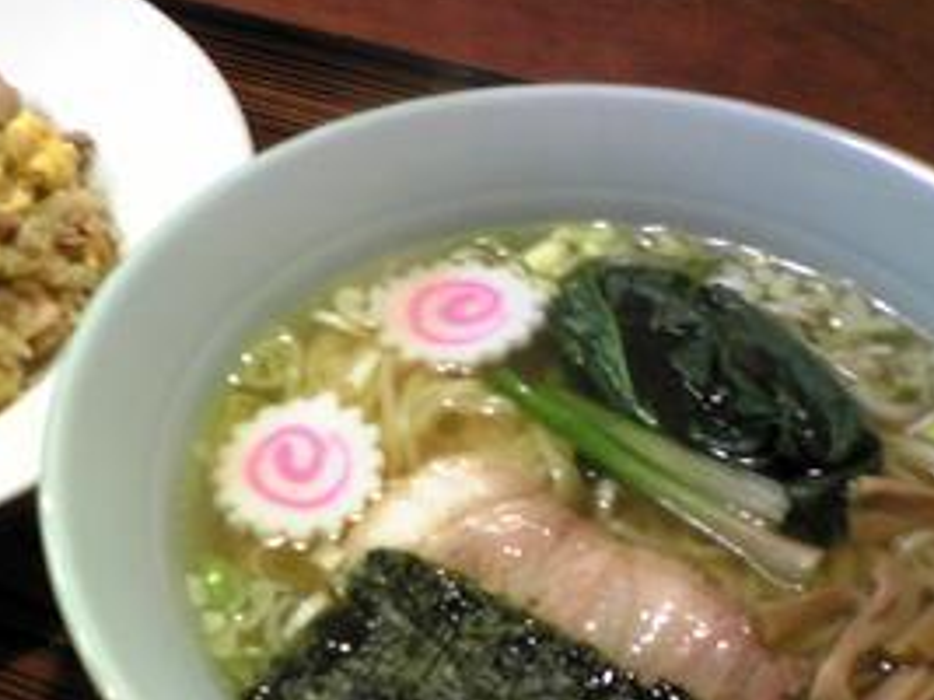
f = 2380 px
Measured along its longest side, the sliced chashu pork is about 9.2 cm.
